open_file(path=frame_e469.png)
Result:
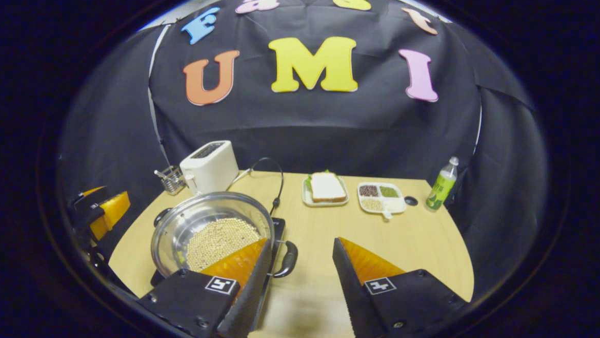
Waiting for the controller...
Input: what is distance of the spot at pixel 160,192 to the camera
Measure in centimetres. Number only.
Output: 57.8
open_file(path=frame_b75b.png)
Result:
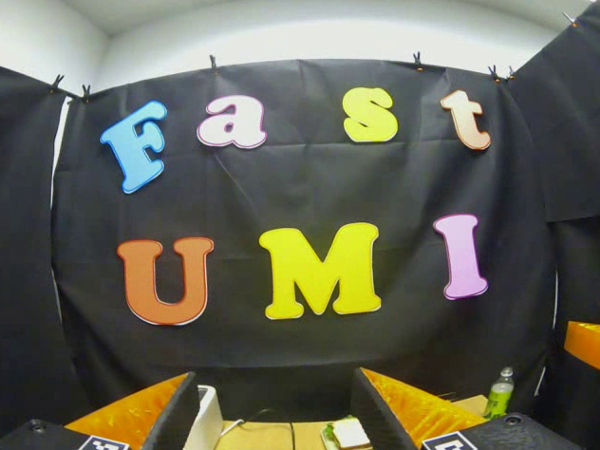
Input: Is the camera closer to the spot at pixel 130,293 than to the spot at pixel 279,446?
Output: no
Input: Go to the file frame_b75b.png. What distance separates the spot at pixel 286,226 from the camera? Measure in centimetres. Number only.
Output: 84.8
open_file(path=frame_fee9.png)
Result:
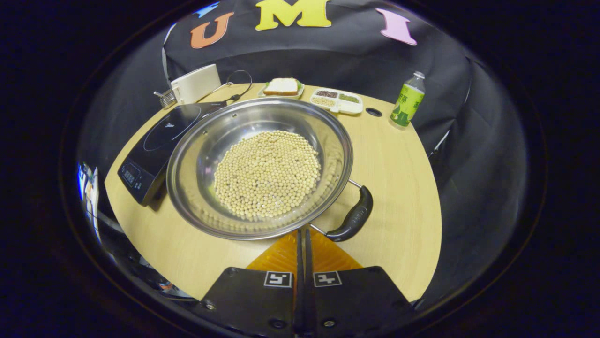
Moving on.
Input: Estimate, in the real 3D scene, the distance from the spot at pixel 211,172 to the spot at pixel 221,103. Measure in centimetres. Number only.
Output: 25.1
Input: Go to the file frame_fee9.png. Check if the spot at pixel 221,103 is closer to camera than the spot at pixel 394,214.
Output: no
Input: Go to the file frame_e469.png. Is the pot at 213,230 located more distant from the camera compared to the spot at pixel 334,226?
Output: no
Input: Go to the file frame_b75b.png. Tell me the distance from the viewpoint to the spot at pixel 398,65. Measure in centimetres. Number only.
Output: 96.1
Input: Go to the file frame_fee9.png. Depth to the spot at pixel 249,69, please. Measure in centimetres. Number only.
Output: 56.7
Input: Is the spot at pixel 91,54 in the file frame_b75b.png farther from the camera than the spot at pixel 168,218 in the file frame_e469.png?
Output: yes
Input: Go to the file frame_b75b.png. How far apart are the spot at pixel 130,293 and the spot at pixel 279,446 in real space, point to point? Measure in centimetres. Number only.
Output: 64.6
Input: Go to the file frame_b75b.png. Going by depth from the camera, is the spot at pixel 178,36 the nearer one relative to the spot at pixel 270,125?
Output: no
